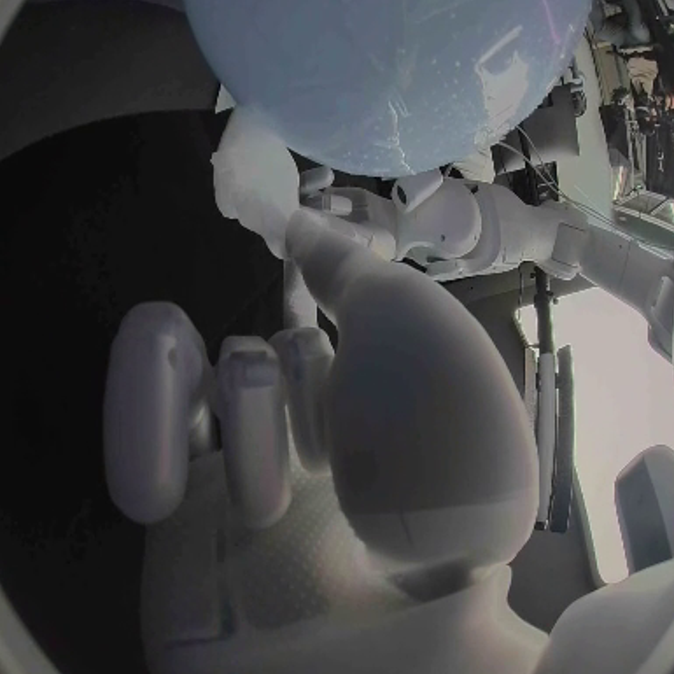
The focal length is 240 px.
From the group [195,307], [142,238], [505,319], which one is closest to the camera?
[142,238]

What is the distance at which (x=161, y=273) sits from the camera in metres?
0.469

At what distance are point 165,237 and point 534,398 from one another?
0.986 m

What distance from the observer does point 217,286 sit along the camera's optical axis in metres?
0.630

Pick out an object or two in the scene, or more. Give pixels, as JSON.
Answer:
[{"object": "balloon", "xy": [377, 27]}, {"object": "mask", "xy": [256, 168]}]

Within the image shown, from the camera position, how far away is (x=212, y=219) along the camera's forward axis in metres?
0.617

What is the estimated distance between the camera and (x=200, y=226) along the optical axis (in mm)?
578

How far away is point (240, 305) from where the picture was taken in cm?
70.6

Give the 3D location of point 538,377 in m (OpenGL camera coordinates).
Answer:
(0.530, -0.096, -0.482)

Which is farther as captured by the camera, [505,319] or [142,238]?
[505,319]

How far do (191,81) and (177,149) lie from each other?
46.3 centimetres

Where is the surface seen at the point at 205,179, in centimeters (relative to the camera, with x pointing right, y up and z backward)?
(-40.9, 38.1, -59.1)

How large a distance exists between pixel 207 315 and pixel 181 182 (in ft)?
1.036

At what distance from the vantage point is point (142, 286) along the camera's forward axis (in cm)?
42.2

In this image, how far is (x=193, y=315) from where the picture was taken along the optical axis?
54.7cm

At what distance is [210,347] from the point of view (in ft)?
1.921

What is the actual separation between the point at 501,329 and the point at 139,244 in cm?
234.2
